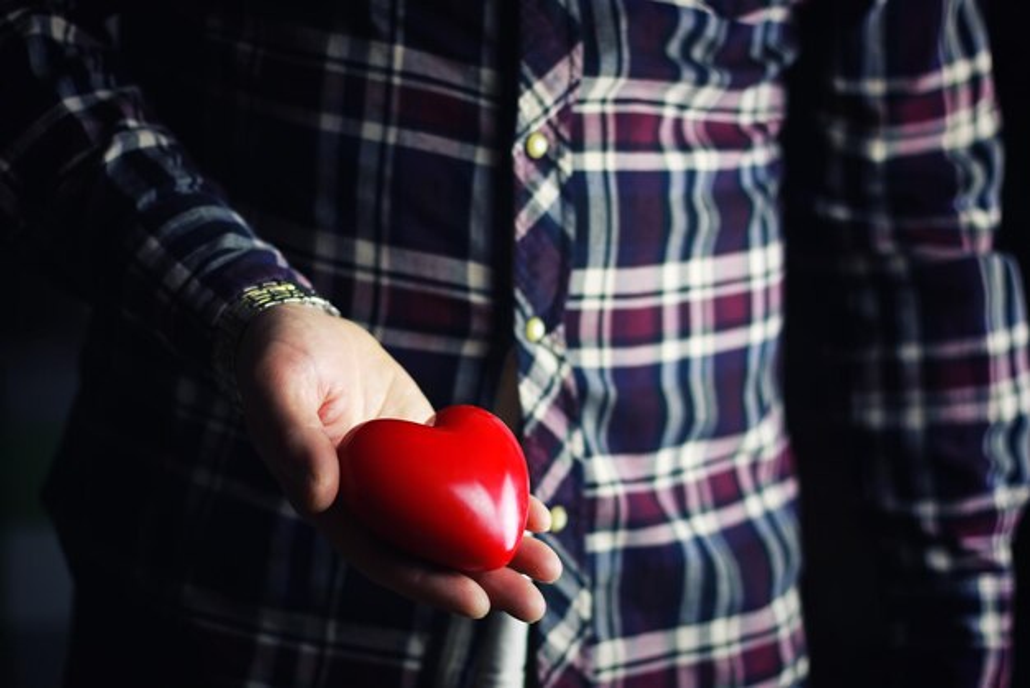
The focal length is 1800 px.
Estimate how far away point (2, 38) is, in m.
0.85
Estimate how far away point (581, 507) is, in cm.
88.2
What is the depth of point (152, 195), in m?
0.83
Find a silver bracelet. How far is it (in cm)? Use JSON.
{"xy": [247, 315], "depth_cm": 77.4}
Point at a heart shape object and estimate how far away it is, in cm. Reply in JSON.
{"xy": [440, 486], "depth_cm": 73.9}
